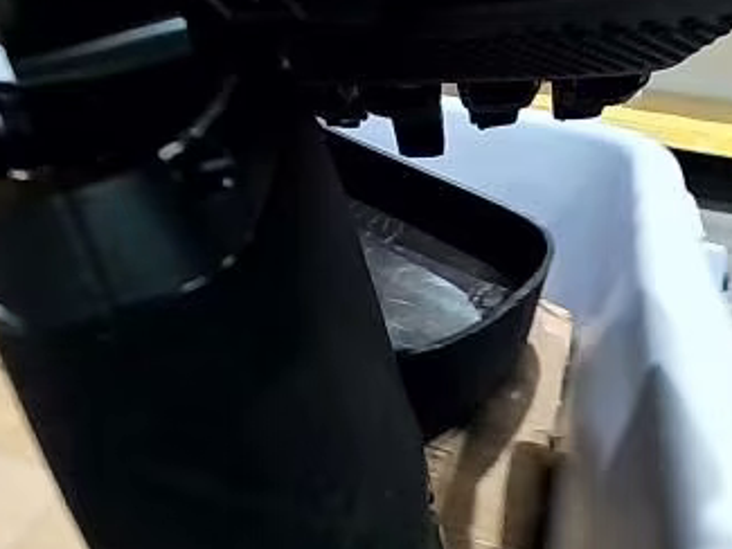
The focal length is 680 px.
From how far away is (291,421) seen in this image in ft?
0.208

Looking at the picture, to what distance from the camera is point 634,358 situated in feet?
0.415

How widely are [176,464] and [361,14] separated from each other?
0.041 m

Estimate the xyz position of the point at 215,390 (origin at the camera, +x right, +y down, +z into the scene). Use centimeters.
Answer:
(-1.3, 1.0, 6.0)

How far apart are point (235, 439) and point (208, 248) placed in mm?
18

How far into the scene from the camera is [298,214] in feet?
0.201

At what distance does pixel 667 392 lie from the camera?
0.349 ft

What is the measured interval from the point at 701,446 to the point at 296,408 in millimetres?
63

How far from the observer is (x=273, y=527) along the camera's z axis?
6.6cm

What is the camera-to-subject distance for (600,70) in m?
0.071

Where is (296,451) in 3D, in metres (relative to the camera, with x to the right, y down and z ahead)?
(-0.006, 0.016, 0.065)

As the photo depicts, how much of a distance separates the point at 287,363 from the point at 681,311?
0.305 feet

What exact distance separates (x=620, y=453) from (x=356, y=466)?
2.62 inches

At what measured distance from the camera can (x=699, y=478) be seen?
8.9 centimetres

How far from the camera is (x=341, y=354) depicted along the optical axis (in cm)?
6.6

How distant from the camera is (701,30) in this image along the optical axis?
0.060 meters

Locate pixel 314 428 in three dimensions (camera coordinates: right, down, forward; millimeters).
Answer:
(-5, 14, 65)

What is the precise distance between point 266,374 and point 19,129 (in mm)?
29
